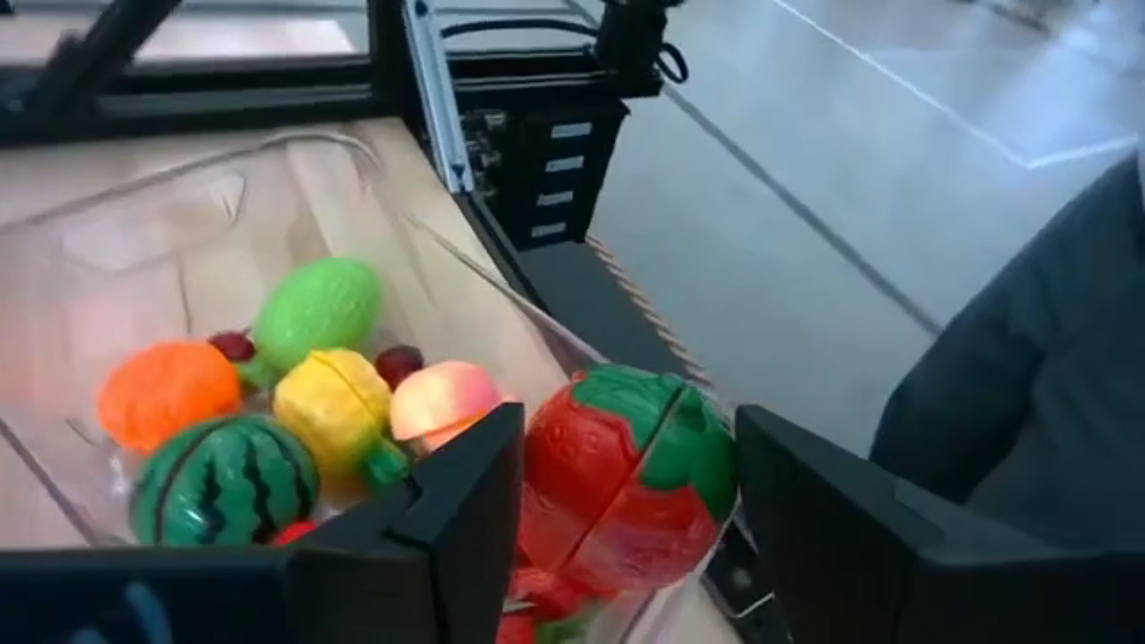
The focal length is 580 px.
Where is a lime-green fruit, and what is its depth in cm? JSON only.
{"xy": [321, 308], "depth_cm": 28.1}
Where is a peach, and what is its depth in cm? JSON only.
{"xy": [444, 398], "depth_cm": 25.3}
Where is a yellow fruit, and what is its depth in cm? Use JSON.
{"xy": [335, 403], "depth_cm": 25.0}
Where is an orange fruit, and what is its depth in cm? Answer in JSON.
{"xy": [165, 389], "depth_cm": 24.1}
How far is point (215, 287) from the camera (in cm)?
33.3
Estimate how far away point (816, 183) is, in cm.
237.3
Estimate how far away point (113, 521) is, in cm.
24.2
